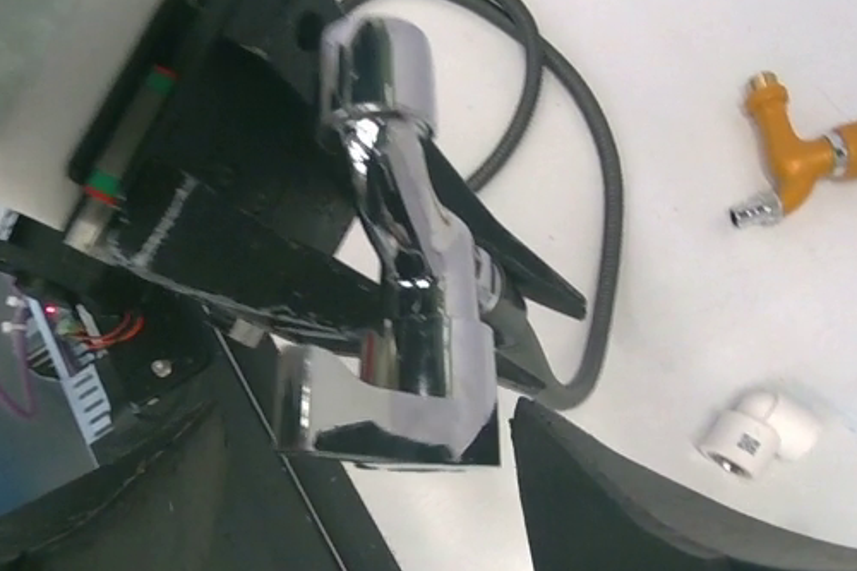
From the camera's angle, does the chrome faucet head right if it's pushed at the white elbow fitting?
Yes.
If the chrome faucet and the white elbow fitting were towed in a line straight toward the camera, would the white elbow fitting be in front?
No.
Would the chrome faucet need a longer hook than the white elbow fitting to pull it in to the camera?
No.
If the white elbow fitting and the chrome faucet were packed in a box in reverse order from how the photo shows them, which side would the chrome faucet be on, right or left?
Right.
